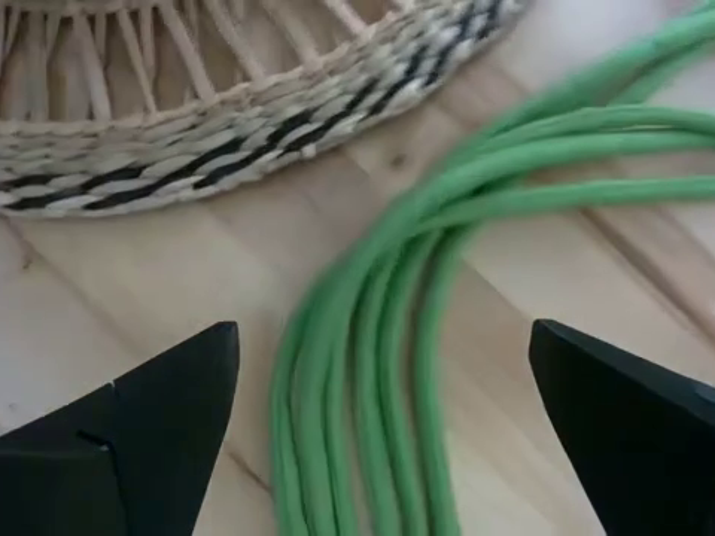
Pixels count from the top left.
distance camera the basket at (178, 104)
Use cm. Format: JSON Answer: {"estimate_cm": 15.7}
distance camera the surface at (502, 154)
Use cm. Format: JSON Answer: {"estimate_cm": 15.4}
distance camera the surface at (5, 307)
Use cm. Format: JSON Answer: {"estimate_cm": 14.9}
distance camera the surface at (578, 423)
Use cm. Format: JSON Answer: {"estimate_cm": 8.9}
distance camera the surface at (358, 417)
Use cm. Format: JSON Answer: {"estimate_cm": 15.1}
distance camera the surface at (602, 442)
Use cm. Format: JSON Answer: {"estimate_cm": 8.3}
